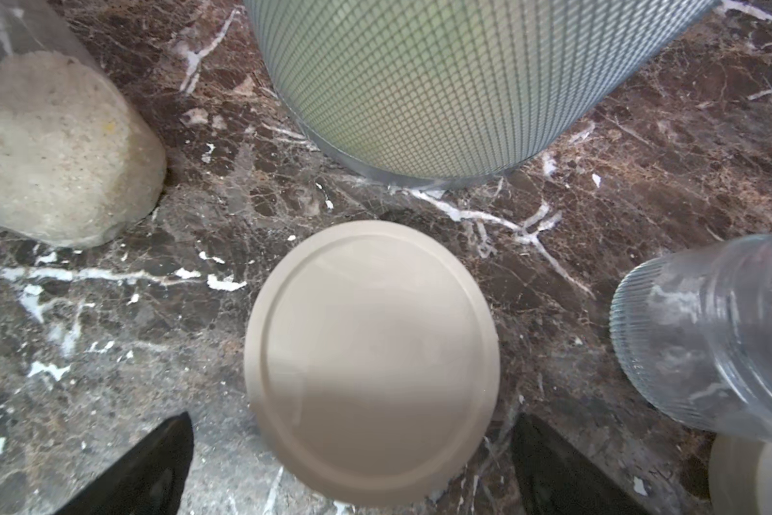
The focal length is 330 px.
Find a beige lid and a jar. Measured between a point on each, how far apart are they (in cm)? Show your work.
Beige lid: pixel (371, 351), depth ≈ 10.1 cm
Jar: pixel (19, 139), depth ≈ 11.6 cm
Difference across the image ≈ 14.1 cm
Depth difference = 11.6 - 10.1 = 1.5 cm
Distance = √(difference across the image² + depth difference²) = √(14.1² + 1.5²) = 14.2 cm
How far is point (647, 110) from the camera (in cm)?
22.1
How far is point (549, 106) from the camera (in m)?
0.130
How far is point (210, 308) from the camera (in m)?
0.176
